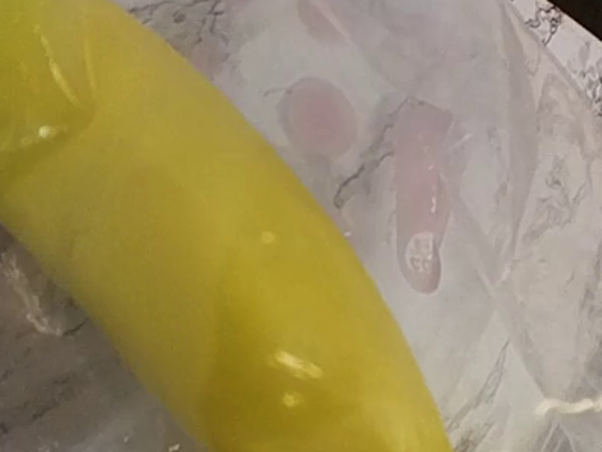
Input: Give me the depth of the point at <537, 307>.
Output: Close to 25.0 cm.
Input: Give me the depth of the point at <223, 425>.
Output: Close to 7.4 cm.
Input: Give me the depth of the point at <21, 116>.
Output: Close to 7.8 cm.
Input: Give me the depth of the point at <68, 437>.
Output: Close to 11.5 cm.
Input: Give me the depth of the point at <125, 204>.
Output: Close to 7.8 cm.
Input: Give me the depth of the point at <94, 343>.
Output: Close to 12.2 cm.
